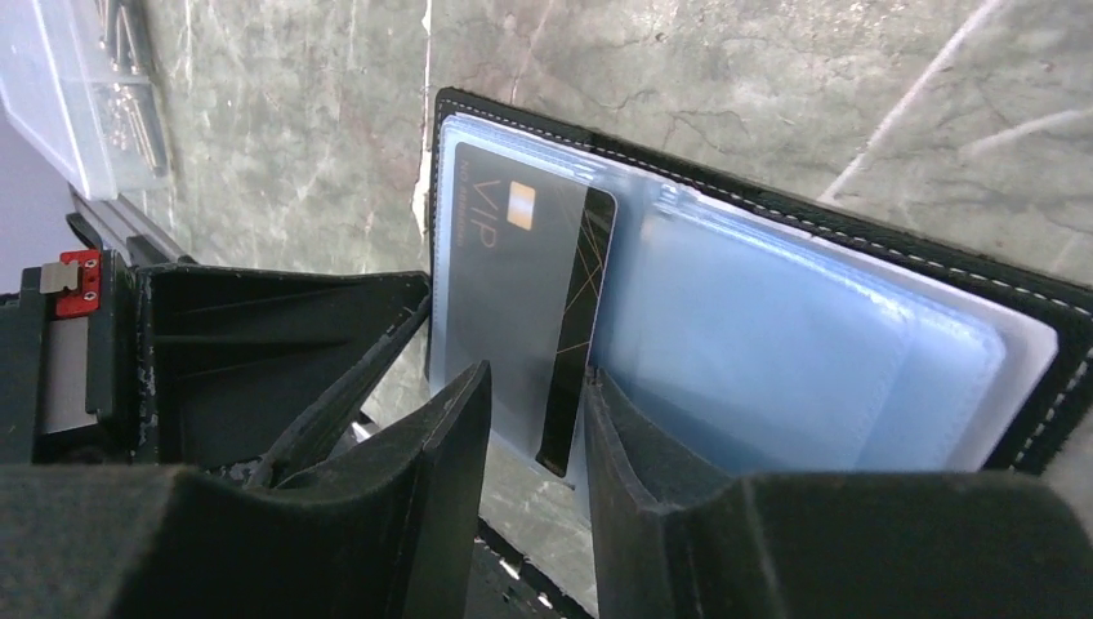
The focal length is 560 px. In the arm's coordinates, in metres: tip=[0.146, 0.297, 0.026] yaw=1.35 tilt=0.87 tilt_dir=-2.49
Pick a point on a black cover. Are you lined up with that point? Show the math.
Black cover: pixel (1057, 302)
Going straight down, the gripper lands at: (555, 367)
Offset right in the image: about 0.097 m
Offset up in the image: about 0.040 m
Image right, in the arm's axes = (cos(yaw), sin(yaw)) = (cos(1.35), sin(1.35)) = (0.219, 0.976)
Image up, in the arm's axes = (-sin(yaw), cos(yaw)) = (-0.976, 0.219)
Move = offset right * image right + offset up * image up = 0.097 * (0.219, 0.976) + 0.040 * (-0.976, 0.219) = (-0.018, 0.103) m
Target = tip + move = (0.146, 0.297) + (-0.018, 0.103) = (0.128, 0.400) m
Length of the move = sqrt((-0.018)^2 + 0.103^2) = 0.105 m
Lined up (within 0.02 m)? 0.105 >= 0.02, so no
